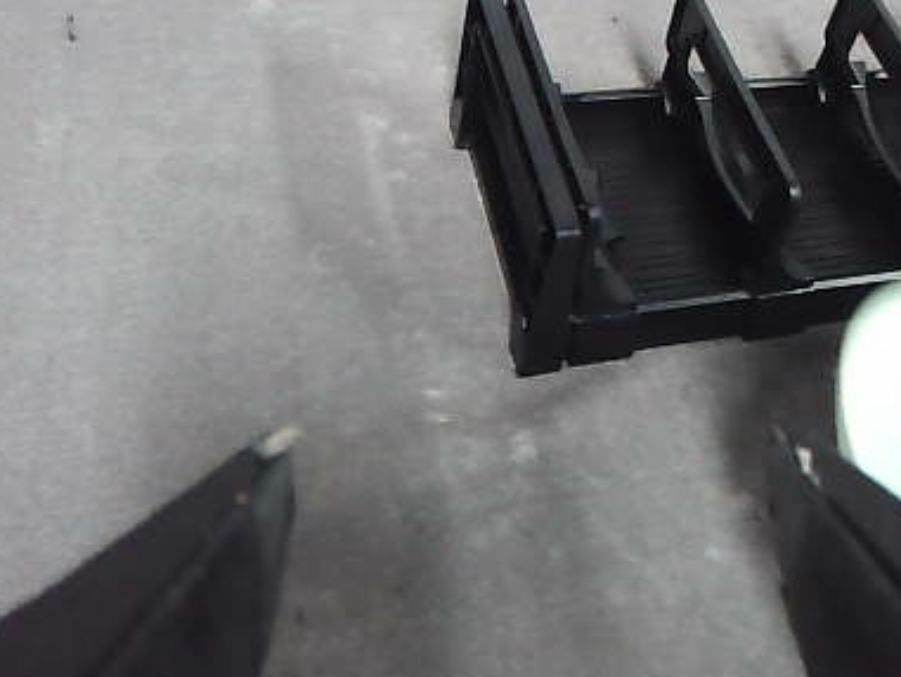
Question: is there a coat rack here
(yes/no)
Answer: No.

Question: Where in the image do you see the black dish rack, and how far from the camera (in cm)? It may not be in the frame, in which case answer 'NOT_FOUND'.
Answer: (871, 166), 43 centimetres

